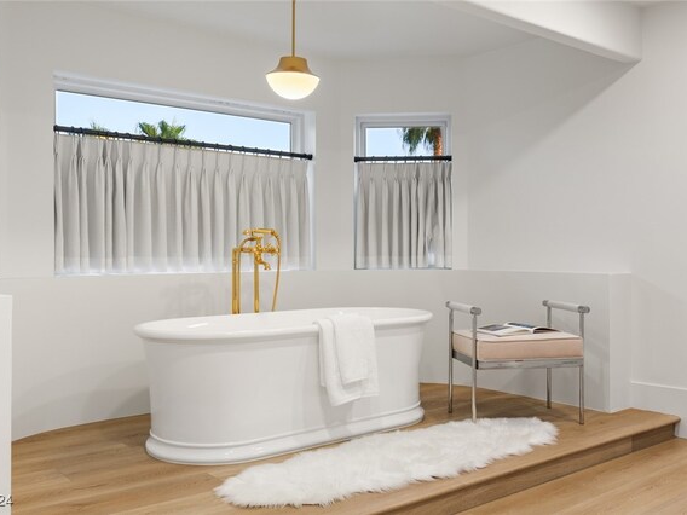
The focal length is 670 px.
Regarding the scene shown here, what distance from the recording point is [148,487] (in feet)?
9.17

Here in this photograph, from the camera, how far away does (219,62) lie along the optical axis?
4564mm

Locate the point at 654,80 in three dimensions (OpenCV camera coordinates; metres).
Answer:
(1.88, -1.07, 4.10)

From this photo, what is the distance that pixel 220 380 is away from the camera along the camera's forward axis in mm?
3141

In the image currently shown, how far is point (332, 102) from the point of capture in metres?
5.11

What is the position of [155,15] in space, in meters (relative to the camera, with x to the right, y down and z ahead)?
(-1.17, -1.51, 4.17)

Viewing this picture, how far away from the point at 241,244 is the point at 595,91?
250 cm

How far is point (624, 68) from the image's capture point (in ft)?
13.9

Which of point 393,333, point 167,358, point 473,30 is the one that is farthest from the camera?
point 473,30

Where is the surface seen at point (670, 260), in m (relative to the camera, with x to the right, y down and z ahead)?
(1.95, 0.02, 4.06)

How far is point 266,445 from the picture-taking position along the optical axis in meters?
3.24

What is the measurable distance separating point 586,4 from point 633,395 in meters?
2.38

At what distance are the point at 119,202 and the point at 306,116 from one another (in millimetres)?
1669

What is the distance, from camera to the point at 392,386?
3785 mm

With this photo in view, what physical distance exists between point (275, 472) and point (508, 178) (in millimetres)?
2887

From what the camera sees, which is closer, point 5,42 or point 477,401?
point 5,42

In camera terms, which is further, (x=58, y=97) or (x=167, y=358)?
(x=58, y=97)

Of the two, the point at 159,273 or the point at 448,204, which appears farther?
the point at 448,204

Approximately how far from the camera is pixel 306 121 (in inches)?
202

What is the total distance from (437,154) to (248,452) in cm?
299

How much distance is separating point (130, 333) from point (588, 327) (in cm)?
283

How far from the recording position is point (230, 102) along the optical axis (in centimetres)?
472

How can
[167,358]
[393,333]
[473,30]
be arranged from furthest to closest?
[473,30] > [393,333] > [167,358]
